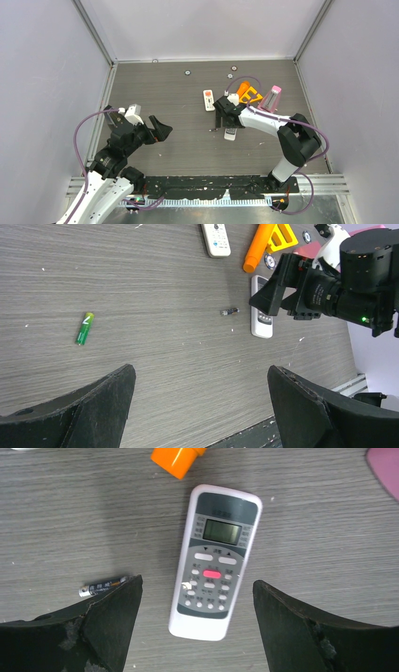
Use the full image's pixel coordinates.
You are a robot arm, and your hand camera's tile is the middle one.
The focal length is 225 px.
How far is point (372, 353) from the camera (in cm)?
72.8
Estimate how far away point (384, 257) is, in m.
0.238
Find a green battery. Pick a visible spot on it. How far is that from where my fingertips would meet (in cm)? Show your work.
Where the fingertips would meet: at (204, 370), depth ≈ 14.9 cm
Green battery: at (84, 328), depth ≈ 28.3 cm
Forward = object depth - fingertip depth = 28.3 - 14.9 = 13.4 cm
Right of the fingertips ≈ -15.5 cm
Down from the fingertips ≈ -3.6 cm
Distance = √(forward² + right² + down²) = √(13.4² + (-15.5)² + (-3.6)²) = 20.8 cm
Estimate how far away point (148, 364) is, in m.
0.334
